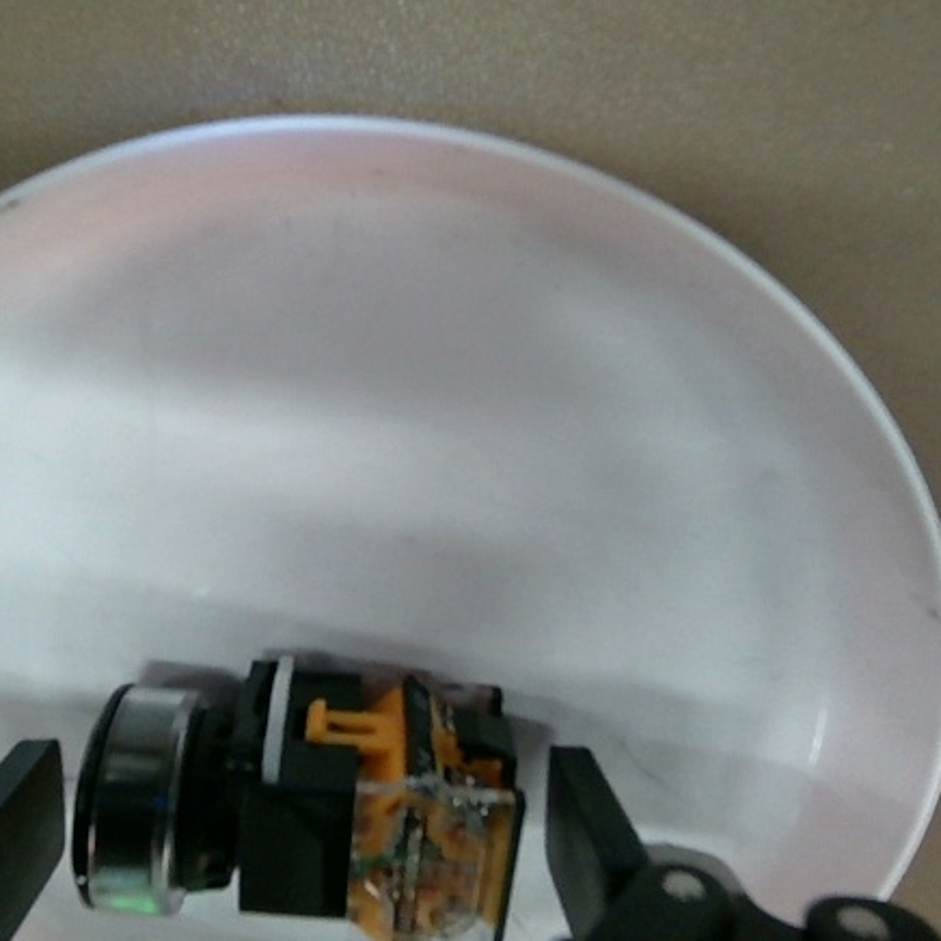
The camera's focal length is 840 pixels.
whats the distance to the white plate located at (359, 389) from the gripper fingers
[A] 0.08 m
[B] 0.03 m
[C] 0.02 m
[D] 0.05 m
A
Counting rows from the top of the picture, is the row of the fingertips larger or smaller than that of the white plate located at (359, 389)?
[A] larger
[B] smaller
A
